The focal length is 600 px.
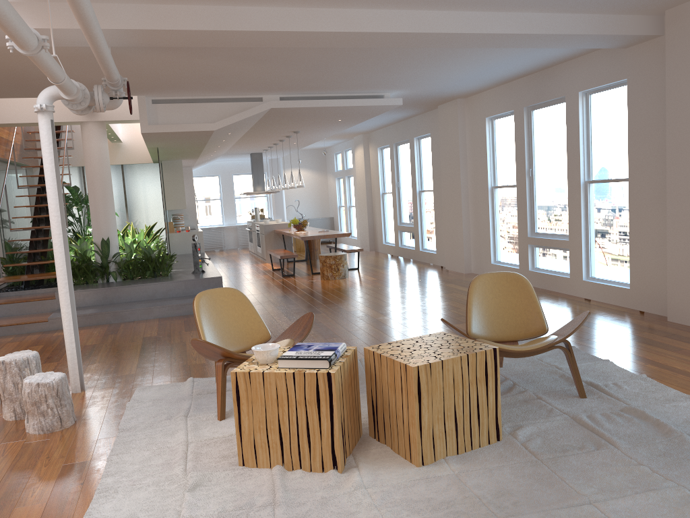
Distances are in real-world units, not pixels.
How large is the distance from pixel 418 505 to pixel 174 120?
6108 millimetres

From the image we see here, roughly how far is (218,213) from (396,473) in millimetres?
15189

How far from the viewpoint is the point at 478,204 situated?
29.8 ft

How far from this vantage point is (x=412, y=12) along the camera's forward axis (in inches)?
188

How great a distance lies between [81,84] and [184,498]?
3.28m

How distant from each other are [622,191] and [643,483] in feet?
14.1

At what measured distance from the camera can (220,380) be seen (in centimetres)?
381

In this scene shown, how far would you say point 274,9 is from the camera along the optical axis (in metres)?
4.49

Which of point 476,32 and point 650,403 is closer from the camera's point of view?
point 650,403

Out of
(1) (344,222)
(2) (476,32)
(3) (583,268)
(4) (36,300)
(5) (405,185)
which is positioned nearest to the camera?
(2) (476,32)

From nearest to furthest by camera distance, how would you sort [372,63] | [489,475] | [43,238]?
[489,475]
[372,63]
[43,238]

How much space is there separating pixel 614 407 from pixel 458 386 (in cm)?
115

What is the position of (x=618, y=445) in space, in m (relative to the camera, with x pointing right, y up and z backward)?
(1.39, -0.94, -3.03)

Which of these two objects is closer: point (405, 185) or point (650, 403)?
point (650, 403)

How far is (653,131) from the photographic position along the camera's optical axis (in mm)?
5706

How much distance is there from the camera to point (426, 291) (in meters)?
8.03

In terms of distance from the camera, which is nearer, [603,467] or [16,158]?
[603,467]

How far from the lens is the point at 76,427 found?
3.83m

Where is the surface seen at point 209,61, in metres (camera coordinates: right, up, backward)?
(-1.29, 1.87, -5.66)

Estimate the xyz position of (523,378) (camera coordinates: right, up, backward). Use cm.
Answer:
(126, -84, -422)

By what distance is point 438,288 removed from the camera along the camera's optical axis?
8242 mm

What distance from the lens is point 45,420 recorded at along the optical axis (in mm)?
3765

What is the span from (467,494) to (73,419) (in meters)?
2.64
